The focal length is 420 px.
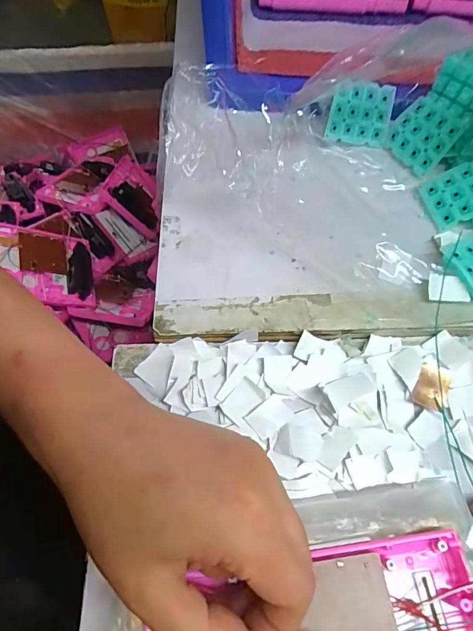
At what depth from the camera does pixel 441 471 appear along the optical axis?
267 millimetres

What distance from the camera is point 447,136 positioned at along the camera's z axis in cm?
35.2

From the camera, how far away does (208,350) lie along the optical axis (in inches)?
12.19

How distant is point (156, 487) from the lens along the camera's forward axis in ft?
0.526

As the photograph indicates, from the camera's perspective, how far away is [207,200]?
35.8 centimetres

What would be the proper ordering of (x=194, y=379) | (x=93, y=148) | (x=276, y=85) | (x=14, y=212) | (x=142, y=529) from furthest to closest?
(x=93, y=148) → (x=14, y=212) → (x=276, y=85) → (x=194, y=379) → (x=142, y=529)

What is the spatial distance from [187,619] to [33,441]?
9.5 centimetres

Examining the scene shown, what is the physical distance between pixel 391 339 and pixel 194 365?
0.146 m

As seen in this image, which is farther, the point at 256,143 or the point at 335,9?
the point at 335,9

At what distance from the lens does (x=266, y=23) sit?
46.4cm

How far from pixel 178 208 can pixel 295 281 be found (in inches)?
4.78

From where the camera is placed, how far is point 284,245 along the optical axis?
33.9cm

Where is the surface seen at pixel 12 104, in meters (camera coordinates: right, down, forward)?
(-0.533, -0.502, 0.991)

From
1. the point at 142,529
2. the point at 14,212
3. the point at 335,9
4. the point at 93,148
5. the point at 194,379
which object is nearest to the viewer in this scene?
the point at 142,529

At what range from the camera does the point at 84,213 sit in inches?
31.61

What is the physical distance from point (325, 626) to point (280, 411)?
0.389 ft

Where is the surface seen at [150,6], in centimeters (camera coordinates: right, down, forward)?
(-28.5, -102.3, 138.0)

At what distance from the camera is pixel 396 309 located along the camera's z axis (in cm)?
30.7

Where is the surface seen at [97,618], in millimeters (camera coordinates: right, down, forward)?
(-80, 175, 240)

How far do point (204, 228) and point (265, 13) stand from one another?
296 millimetres

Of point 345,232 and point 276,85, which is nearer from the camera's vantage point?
point 345,232

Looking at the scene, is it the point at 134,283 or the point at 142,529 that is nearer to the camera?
the point at 142,529

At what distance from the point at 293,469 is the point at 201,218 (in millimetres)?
211
